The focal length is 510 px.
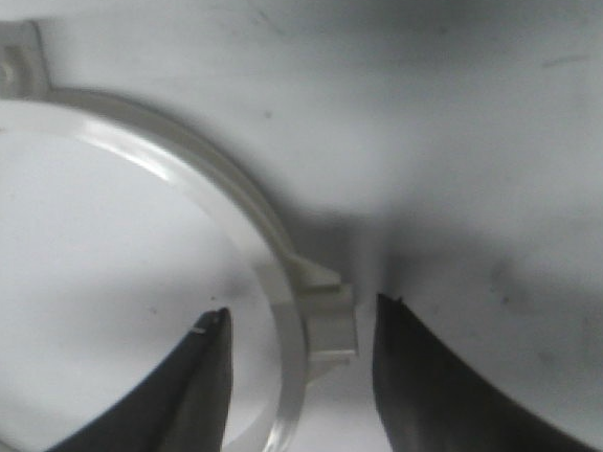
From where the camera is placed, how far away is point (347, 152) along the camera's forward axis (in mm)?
120

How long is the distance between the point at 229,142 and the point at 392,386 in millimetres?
64

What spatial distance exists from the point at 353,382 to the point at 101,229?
3.04 inches

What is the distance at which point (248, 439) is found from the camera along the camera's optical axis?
0.147m

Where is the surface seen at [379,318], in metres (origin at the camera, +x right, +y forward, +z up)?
(0.017, 0.113, -0.020)

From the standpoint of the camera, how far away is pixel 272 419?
130mm

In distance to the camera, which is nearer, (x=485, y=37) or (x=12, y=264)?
(x=485, y=37)

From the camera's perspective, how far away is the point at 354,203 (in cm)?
12.5

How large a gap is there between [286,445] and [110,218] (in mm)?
71

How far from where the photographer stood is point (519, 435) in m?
0.068

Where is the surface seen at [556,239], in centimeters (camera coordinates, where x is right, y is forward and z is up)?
(6.1, 12.5, -0.3)

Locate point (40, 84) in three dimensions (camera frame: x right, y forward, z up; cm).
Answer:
(-5.7, 11.2, 3.1)

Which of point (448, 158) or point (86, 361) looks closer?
point (448, 158)

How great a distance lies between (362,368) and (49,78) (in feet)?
0.345

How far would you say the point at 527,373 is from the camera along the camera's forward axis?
13.8 centimetres

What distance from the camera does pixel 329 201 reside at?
0.125m

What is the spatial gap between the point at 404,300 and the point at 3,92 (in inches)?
4.00

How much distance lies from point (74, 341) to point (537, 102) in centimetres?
13.1

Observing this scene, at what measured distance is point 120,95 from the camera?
117 millimetres

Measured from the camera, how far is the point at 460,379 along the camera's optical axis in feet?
0.272
